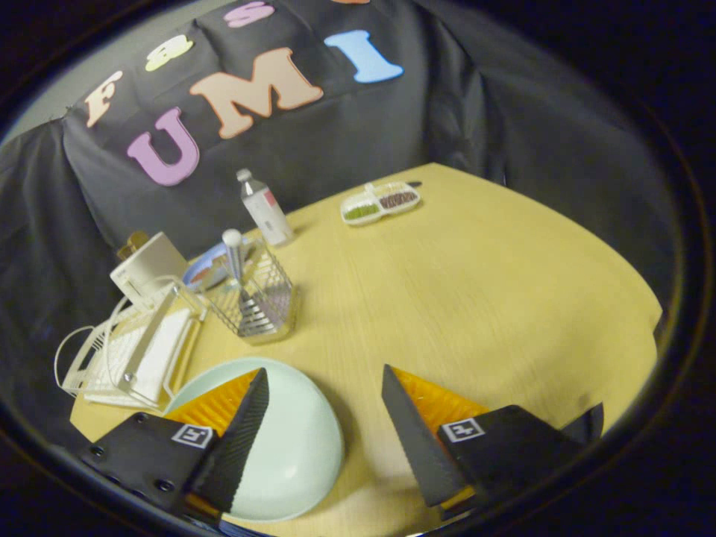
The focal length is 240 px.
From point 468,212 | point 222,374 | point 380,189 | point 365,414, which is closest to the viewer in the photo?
point 365,414

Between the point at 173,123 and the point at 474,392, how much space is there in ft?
3.46

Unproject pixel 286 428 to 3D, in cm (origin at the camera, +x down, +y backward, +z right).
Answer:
(15.3, -15.5, -5.5)

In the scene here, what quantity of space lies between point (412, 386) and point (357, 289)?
0.603 ft

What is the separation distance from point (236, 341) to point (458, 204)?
42.8 cm

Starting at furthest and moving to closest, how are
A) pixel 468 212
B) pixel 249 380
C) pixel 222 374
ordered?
pixel 468 212
pixel 222 374
pixel 249 380

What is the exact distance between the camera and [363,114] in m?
0.60

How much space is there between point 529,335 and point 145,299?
72.0 centimetres

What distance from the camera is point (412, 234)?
358 mm

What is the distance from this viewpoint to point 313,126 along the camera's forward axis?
0.63 metres

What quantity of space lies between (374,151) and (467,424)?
77.3cm

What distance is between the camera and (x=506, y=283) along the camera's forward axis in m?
0.22

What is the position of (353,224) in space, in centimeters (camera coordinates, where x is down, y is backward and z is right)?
(-9.0, -43.2, -0.7)

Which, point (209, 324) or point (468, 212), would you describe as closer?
point (209, 324)

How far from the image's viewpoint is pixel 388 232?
1.267 feet

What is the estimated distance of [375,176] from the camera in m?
0.72

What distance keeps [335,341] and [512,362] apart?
168 mm

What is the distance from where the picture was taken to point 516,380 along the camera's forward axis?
0.457ft

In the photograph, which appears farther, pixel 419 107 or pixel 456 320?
pixel 419 107

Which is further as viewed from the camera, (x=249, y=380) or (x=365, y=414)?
(x=365, y=414)

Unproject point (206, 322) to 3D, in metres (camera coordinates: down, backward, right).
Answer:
(0.101, -0.335, -0.244)

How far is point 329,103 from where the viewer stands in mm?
580

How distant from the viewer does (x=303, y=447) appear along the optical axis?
13.5cm
